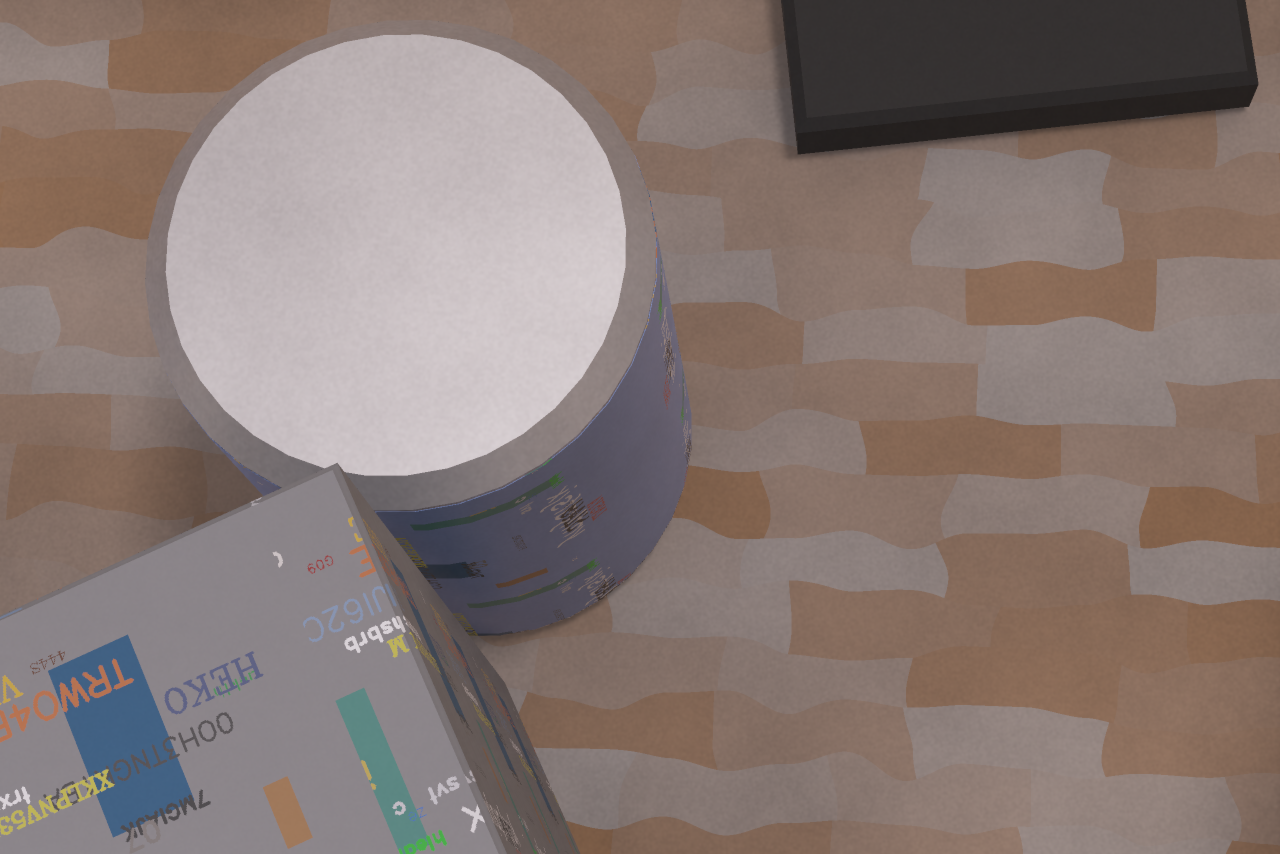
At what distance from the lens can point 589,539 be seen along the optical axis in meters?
0.42

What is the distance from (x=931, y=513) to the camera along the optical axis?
469 mm

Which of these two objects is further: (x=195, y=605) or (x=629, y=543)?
(x=629, y=543)

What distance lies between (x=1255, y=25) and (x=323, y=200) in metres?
0.20

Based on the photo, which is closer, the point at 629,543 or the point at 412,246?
the point at 412,246

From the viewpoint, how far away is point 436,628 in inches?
13.71

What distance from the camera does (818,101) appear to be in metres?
0.47

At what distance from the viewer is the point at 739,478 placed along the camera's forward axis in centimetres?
47.3

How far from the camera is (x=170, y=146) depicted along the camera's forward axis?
497 millimetres

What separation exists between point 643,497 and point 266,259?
87 mm

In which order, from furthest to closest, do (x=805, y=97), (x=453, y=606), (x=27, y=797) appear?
(x=805, y=97), (x=453, y=606), (x=27, y=797)

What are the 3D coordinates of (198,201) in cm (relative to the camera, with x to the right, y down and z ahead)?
(-6.3, -3.2, 37.6)

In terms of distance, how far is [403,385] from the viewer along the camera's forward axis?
14.45 inches

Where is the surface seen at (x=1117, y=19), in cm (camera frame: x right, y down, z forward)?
(8.6, -7.4, 47.5)

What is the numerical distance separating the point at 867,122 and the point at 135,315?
0.14 metres

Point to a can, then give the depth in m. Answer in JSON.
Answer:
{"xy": [433, 309], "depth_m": 0.370}

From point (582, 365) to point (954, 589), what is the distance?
0.12m

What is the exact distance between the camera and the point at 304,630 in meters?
0.30
